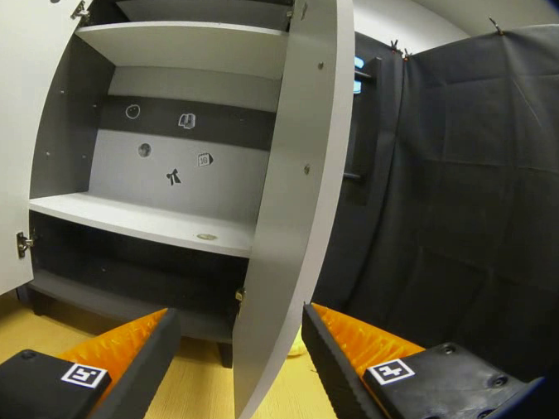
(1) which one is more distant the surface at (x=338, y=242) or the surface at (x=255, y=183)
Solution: The surface at (x=338, y=242)
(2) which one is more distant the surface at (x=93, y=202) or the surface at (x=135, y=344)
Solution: The surface at (x=93, y=202)
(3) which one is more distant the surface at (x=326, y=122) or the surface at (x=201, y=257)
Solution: The surface at (x=201, y=257)
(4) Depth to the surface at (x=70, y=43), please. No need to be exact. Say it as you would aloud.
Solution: Thirty-one centimetres
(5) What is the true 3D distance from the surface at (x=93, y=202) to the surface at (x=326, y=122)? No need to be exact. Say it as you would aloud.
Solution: Fifty-seven centimetres
